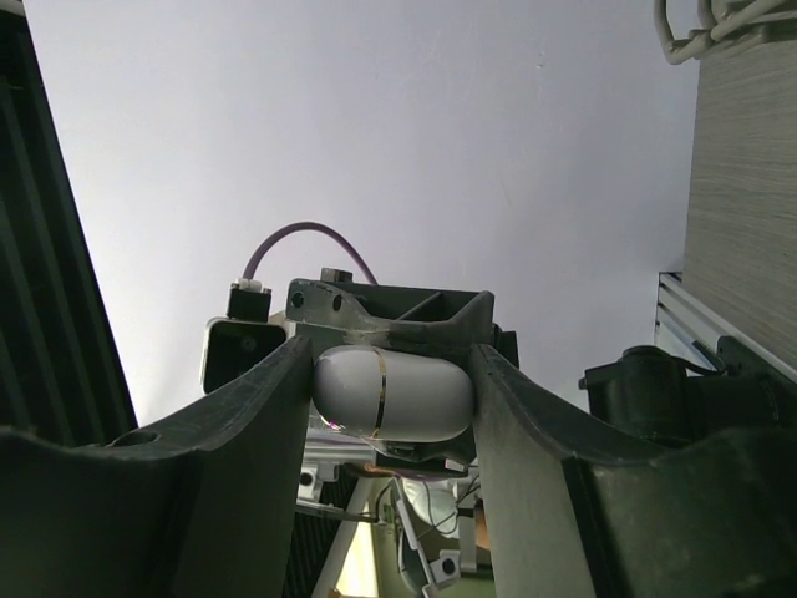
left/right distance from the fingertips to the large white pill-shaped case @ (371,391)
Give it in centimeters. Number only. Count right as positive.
-0.4
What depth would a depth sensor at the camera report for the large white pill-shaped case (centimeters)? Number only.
12.2
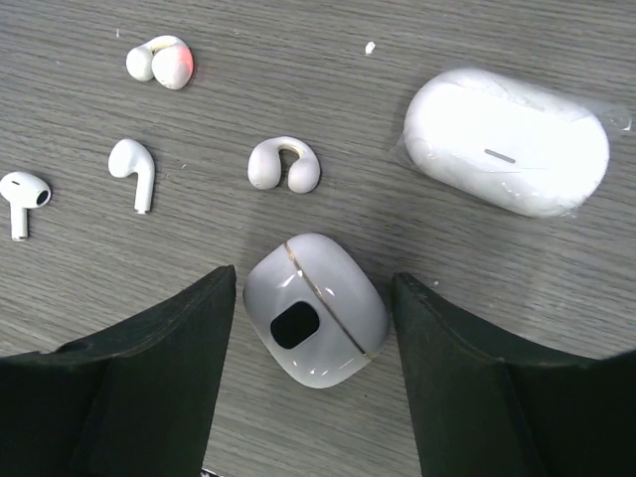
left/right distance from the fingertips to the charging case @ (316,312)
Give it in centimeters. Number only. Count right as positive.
+0.2
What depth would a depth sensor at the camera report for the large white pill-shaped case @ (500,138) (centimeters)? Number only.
12.4
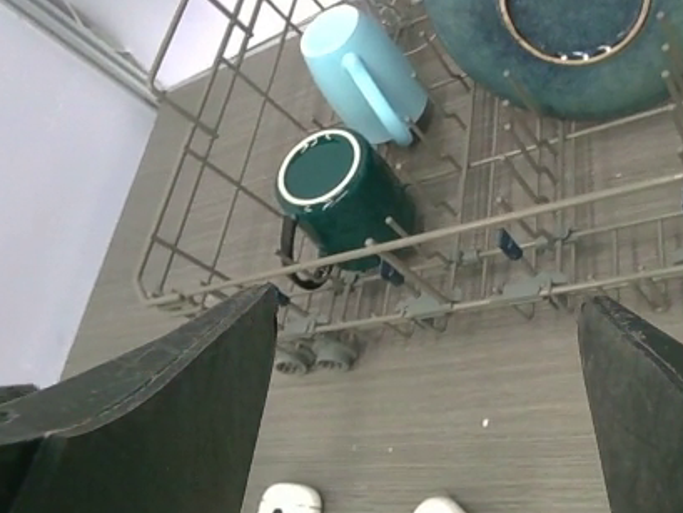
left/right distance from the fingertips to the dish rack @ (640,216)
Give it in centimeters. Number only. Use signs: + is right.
+14.5
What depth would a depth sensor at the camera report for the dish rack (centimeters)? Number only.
45.9
